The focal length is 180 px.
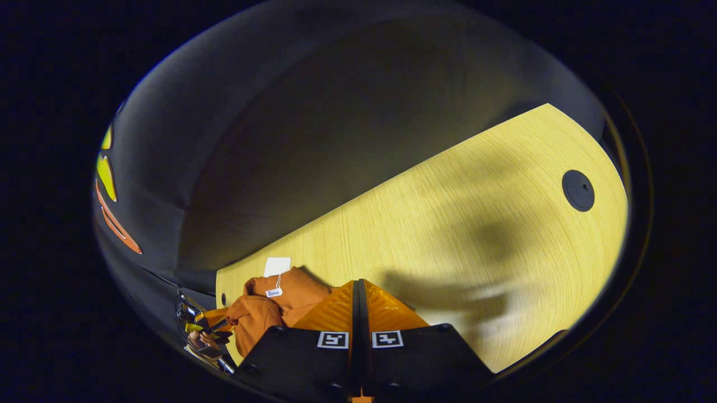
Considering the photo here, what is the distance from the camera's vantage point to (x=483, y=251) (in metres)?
0.149

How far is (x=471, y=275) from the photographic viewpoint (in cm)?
14.3

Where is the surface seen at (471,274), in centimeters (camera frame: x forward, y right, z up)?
(14.4, 11.3, -7.8)

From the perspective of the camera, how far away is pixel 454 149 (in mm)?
227

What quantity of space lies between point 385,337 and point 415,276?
0.127m

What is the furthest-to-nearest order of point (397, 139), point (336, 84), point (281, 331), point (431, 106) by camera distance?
point (397, 139)
point (431, 106)
point (336, 84)
point (281, 331)

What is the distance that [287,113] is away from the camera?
0.399ft

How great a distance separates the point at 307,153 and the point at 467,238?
0.641 ft

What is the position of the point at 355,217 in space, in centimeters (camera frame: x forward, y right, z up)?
(26.9, -0.6, -2.0)

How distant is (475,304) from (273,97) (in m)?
0.278

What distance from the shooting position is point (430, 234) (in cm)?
19.3

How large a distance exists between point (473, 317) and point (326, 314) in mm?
147

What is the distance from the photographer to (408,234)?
210 mm

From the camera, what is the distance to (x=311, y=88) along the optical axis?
0.107 meters

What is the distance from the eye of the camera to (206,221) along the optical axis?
7.97 inches

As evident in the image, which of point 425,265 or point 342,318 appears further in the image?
point 425,265

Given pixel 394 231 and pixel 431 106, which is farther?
pixel 394 231
